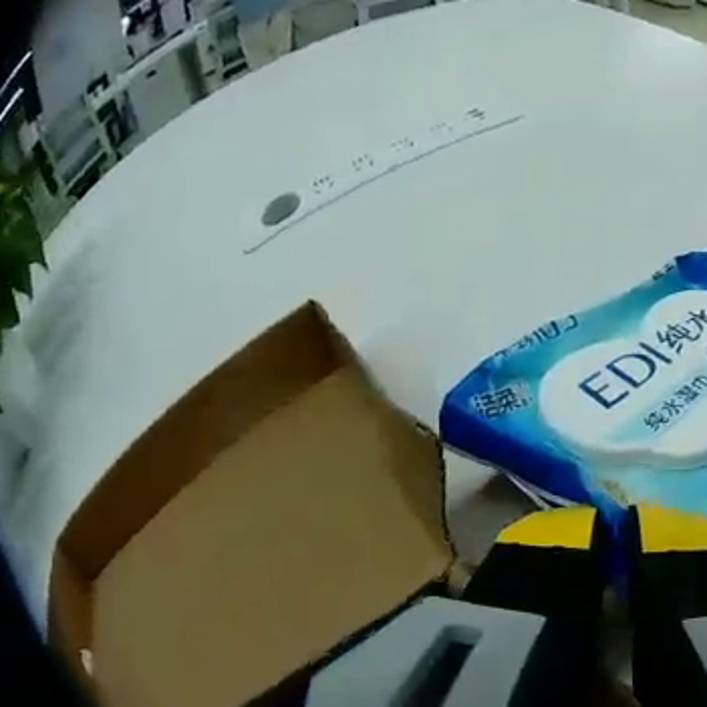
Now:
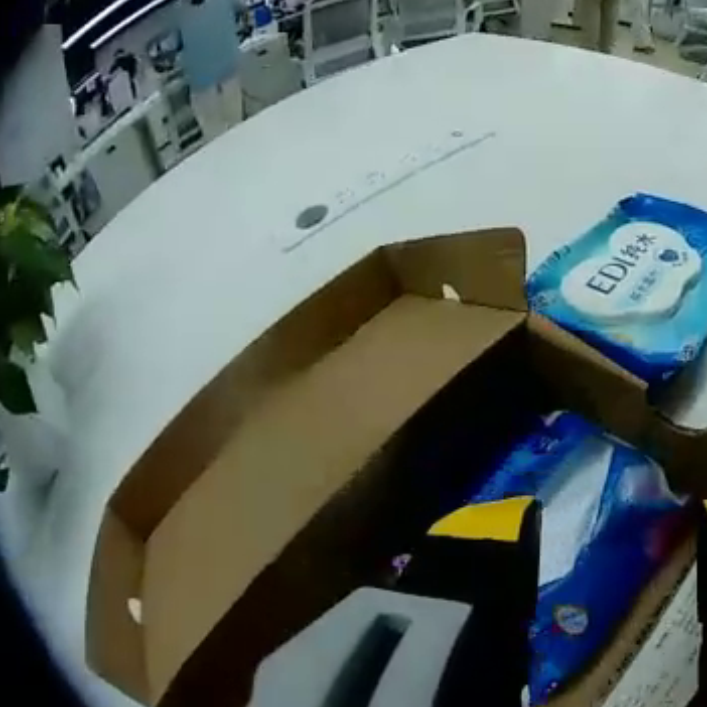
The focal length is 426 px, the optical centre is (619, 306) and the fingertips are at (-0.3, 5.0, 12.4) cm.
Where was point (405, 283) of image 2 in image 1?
[339, 354]
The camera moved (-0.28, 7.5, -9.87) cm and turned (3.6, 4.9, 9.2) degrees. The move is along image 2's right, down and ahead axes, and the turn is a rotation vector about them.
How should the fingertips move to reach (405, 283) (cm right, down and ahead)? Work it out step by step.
In image 1: (339, 354)
Lens distortion: too large to triangulate
Depth ≈ 26.4 cm
Right of the camera ≈ -14.6 cm
Down from the camera ≈ -1.6 cm
Offset = (right, down, depth) - fingertips = (-14.6, -1.6, 26.4) - (-0.3, 5.0, 12.4) = (-14.3, -6.6, 14.0) cm
Between the fingers? no
